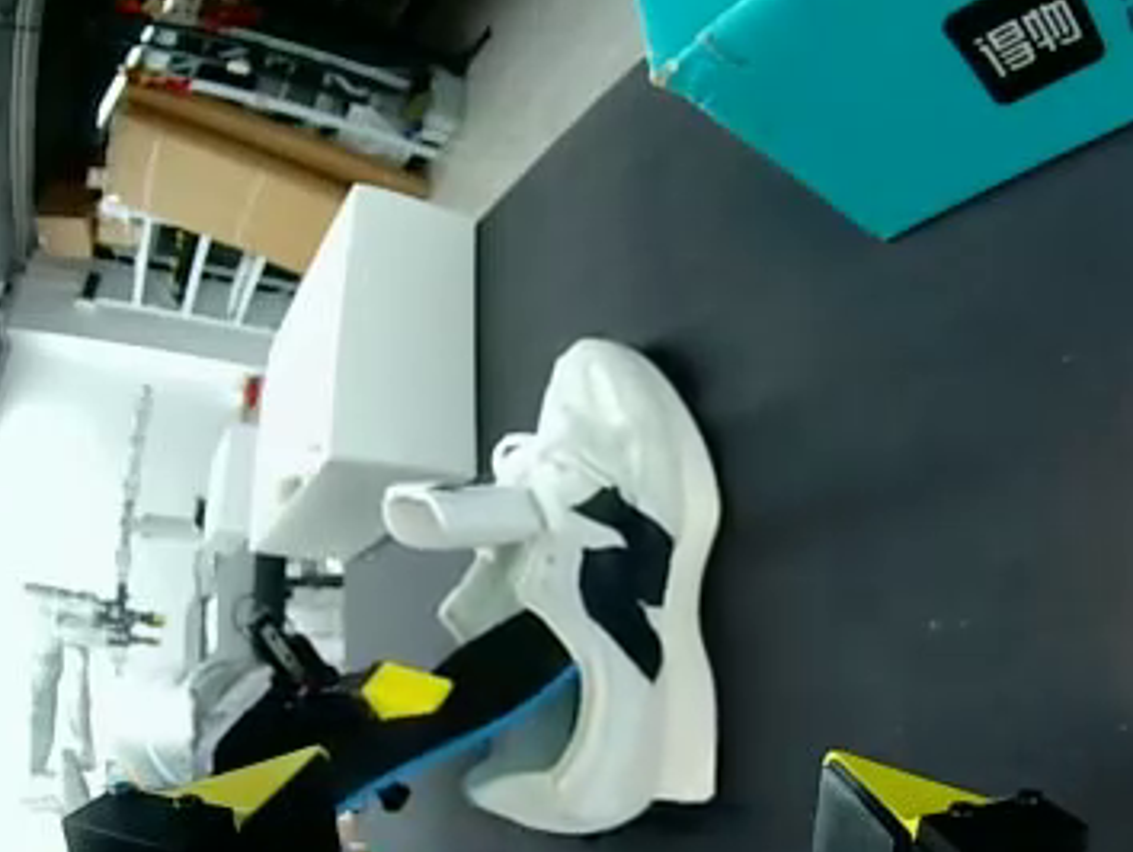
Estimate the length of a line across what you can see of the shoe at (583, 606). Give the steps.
Physical size ≈ 20.8 cm
Endpoints: (532, 433), (643, 807)
Apparent size = √((643 − 532)² + (807 − 433)²) = 390 px
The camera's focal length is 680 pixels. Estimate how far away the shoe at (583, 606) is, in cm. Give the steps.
Distance from the camera = focal length × physical size ÷ apparent size = 680 × 20.8 ÷ 390 = 36.3 cm
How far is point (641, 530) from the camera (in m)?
0.36
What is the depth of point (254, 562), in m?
1.61
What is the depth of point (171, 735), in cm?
39.2
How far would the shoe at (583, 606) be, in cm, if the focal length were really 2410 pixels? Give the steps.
Distance from the camera = focal length × physical size ÷ apparent size = 2410 × 20.8 ÷ 390 = 128.5 cm
